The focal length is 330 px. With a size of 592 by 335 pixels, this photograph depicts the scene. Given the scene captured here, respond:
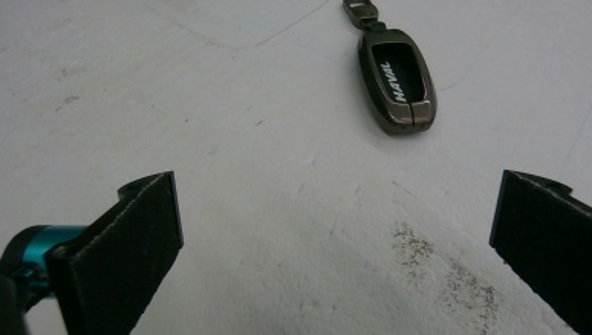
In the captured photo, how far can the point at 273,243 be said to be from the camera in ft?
0.494

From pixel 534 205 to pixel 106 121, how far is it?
0.705ft

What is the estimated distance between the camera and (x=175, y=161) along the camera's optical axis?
0.595ft

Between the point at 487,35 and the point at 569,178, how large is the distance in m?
0.127

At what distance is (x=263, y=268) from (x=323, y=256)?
0.087 ft

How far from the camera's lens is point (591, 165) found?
170 millimetres

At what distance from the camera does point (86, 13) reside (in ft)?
0.925

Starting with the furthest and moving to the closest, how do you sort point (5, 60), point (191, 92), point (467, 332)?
point (5, 60) > point (191, 92) > point (467, 332)

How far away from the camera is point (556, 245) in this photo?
2.83 inches

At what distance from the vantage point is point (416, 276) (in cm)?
13.9

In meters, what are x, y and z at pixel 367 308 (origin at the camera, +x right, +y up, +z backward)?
(0.029, -0.056, -0.132)

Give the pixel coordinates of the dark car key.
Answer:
(395,83)

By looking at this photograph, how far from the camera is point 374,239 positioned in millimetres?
150

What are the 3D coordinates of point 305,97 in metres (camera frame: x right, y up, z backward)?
(0.006, 0.044, -0.209)

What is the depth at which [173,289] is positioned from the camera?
0.139 meters

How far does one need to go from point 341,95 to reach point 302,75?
0.105 ft

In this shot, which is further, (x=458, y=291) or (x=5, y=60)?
(x=5, y=60)

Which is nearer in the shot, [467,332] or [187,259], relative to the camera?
[467,332]
